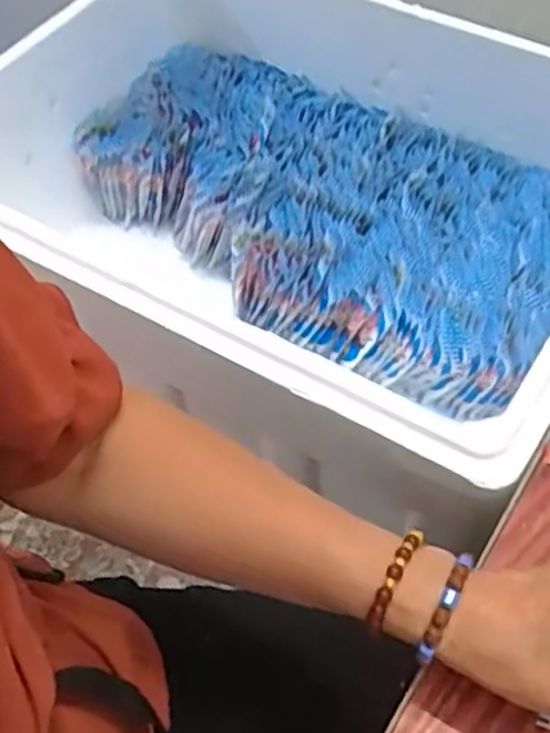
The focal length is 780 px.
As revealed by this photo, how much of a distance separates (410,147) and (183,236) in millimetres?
249

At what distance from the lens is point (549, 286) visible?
66.6 cm

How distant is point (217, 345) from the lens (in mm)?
526

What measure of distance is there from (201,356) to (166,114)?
40.3cm

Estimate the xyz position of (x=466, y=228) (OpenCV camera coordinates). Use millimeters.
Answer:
(177, -127, 718)

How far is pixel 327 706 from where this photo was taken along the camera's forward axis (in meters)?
0.54

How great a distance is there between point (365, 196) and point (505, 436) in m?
0.37

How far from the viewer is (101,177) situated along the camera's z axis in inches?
33.39

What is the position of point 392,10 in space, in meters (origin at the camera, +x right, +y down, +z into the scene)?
(0.110, -0.328, 0.738)

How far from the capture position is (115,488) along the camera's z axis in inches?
15.56

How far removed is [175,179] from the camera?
812 mm

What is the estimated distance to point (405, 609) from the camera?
35.2 cm

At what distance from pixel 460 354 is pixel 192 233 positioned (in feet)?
1.03

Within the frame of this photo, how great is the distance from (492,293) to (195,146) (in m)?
0.34

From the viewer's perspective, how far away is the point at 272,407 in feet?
1.75

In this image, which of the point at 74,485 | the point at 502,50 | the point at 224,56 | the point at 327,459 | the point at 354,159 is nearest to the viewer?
the point at 74,485

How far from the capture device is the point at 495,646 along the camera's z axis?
0.33 metres

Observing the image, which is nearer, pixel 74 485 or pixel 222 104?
pixel 74 485

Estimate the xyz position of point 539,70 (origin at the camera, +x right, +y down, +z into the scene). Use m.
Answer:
(0.231, -0.258, 0.684)

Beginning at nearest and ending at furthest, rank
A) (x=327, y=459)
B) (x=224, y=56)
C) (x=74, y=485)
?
(x=74, y=485)
(x=327, y=459)
(x=224, y=56)

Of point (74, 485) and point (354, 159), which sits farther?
point (354, 159)

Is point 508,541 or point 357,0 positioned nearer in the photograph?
point 508,541

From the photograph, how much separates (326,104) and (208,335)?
1.358 feet
